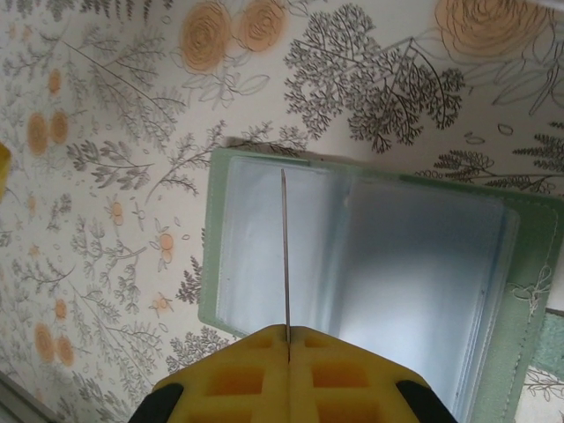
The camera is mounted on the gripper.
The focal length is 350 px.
Check whether the distance from the camera to the card holder located at (397, 264) exceeds 20 cm.
Answer: no
What is the distance between pixel (409, 122) and pixel (508, 258), measured point to point?
Answer: ~6.6 cm
Pixel (525, 362) and pixel (149, 217): which is further from the camera?
Answer: pixel (149, 217)
